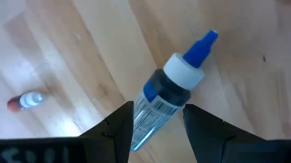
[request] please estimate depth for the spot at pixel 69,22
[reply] Looks like 130 millimetres.
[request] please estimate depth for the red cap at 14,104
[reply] Looks like 171 millimetres.
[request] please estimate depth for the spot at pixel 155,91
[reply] Looks like 109 millimetres.
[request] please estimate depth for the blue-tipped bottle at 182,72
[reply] Looks like 100 millimetres.
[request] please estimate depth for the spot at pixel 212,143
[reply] Looks like 70 millimetres.
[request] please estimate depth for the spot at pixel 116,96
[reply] Looks like 156 millimetres.
